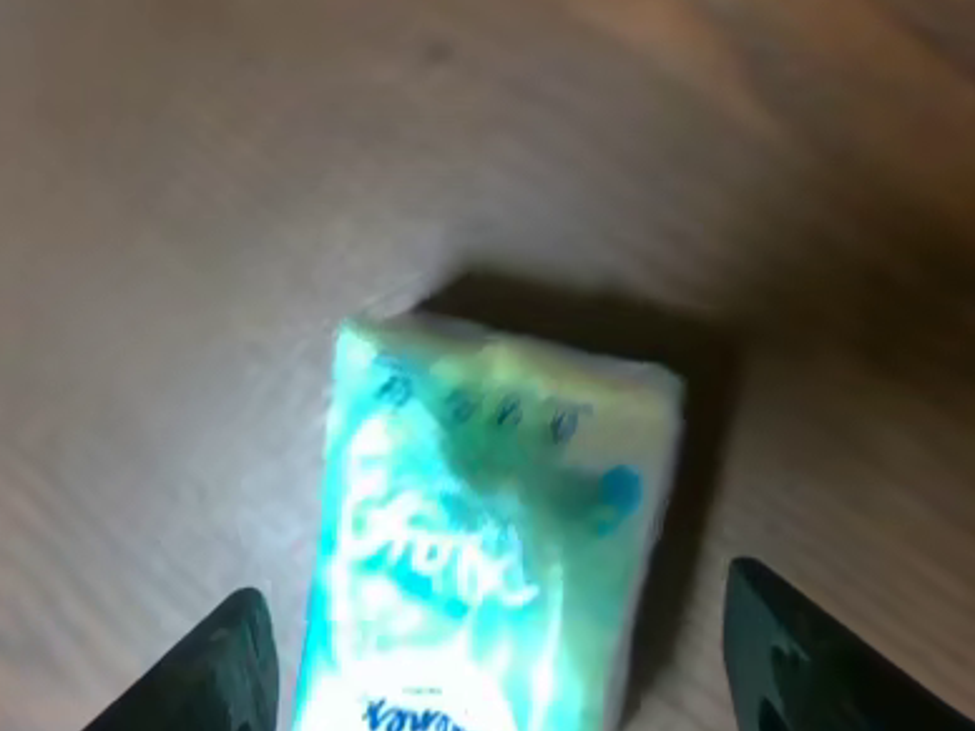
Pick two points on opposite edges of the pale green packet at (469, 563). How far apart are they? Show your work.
Real span: about 4.7 cm
Endpoints: (323, 531), (635, 600)
Span in pixels = sqrt((635 - 323)^2 + (600 - 531)^2) = 320 px
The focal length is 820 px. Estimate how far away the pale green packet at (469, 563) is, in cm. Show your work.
Depth = focal length * real span / span in pixels = 820 * 4.7 / 320 = 12.0 cm
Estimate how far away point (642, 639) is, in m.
0.143
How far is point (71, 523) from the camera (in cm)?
17.9
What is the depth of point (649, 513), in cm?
11.5
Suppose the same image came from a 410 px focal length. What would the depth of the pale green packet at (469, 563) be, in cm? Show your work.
Depth = focal length * real span / span in pixels = 410 * 4.7 / 320 = 6.0 cm
